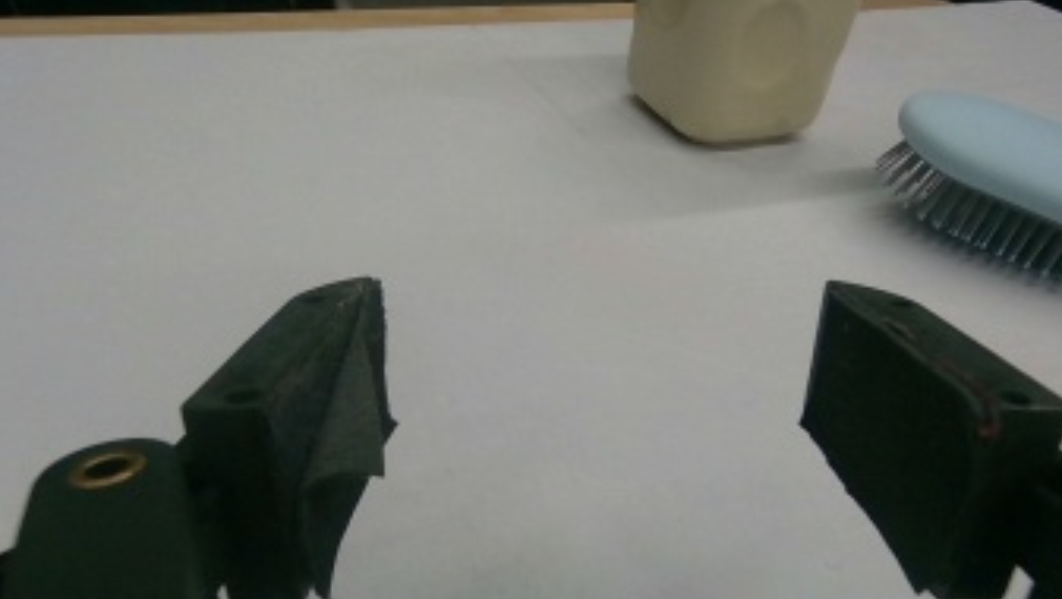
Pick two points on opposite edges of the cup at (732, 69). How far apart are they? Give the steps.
True size ≈ 9.6 cm
Edge pixels: (628, 69), (833, 69)
Size in pixels = 833 - 628 = 205 px
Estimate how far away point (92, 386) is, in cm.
18.0
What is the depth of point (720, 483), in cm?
17.9
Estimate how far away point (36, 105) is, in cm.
28.8
